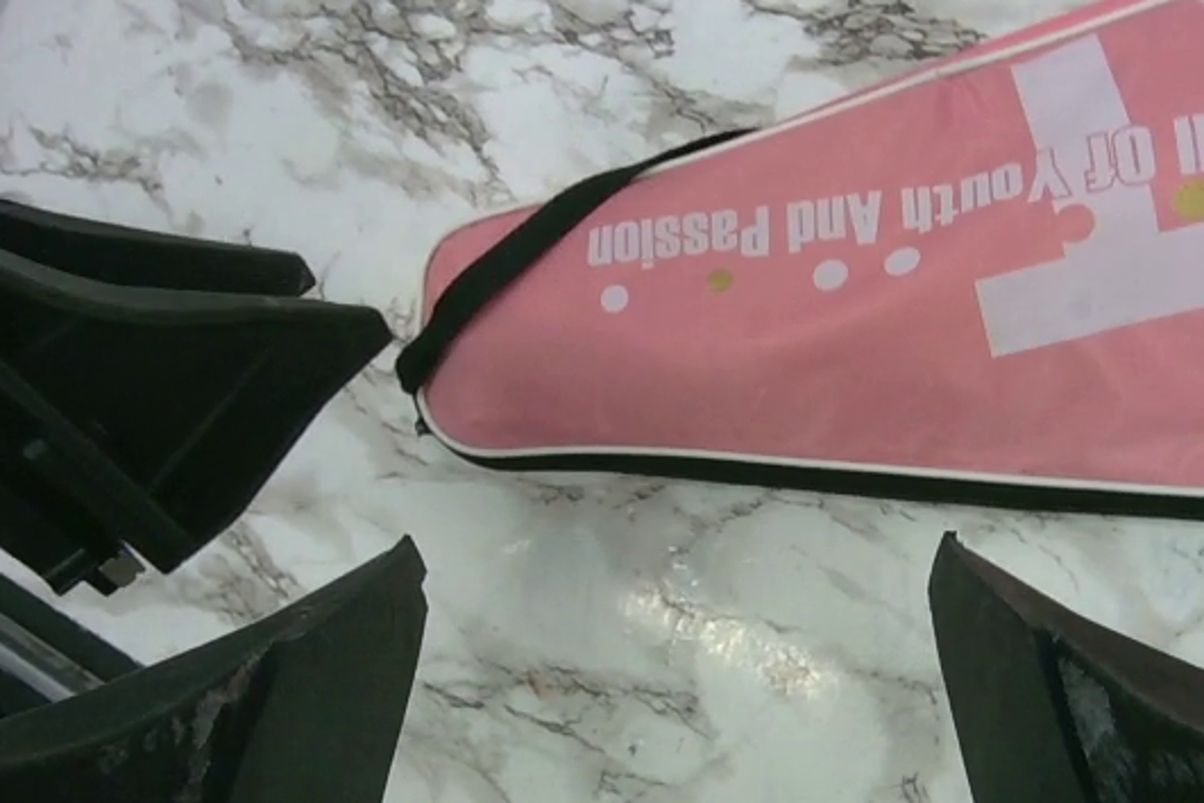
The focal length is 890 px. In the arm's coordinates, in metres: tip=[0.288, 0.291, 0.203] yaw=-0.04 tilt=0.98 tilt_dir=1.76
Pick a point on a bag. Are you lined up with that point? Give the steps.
Bag: at (1001, 336)
Going straight down, the gripper lands at: (861, 539)
Gap right in the image ≈ 0.051 m
Gap up in the image ≈ 0.064 m
Image right, in the arm's axes = (cos(yaw), sin(yaw)) = (cos(-0.04), sin(-0.04)) = (0.999, -0.040)
Image up, in the arm's axes = (-sin(yaw), cos(yaw)) = (0.040, 0.999)
Move = gap right × image right + gap up × image up = 0.051 × (0.999, -0.040) + 0.064 × (0.040, 0.999) = (0.054, 0.062) m
Target = tip + move = (0.288, 0.291) + (0.054, 0.062) = (0.342, 0.353) m
Length of the move = √(0.054² + 0.062²) = 0.082 m
Lined up (within 0.02 m)? 0.082 ≥ 0.02, so no
